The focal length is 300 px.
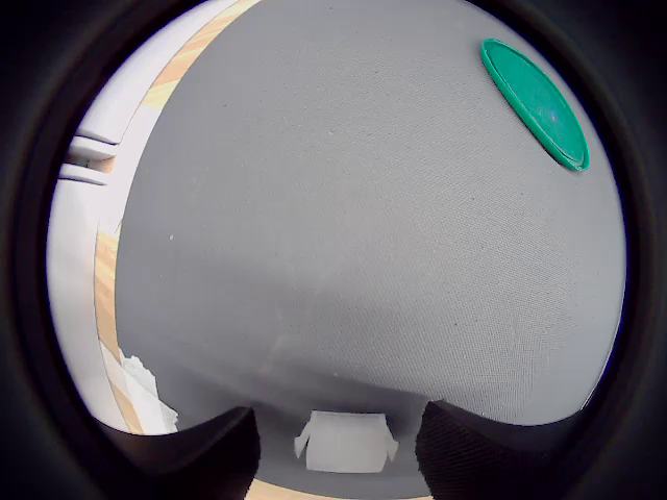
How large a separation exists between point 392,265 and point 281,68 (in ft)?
0.261

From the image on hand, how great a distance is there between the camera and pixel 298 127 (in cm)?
8.1

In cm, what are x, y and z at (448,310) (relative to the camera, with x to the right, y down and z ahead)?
(3.3, 1.6, 8.1)

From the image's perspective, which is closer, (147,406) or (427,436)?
(427,436)

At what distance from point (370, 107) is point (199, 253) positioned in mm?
71

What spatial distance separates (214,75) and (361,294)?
0.338 ft

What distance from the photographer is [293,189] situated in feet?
0.269

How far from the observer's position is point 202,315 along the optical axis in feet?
0.278

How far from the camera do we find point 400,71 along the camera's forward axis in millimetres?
79

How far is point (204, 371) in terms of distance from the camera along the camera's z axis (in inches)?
3.37

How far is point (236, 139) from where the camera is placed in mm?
83

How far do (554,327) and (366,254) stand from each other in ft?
0.286

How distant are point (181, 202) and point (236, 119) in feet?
0.110

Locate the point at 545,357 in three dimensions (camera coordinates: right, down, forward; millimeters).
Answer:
(88, 42, 78)

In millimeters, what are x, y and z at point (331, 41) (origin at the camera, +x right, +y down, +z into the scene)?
(-2, -85, 80)

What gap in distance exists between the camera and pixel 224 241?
0.274 feet

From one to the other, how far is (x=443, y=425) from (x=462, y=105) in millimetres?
102

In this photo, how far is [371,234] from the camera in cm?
8.1

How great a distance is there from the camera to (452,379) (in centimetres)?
8.1
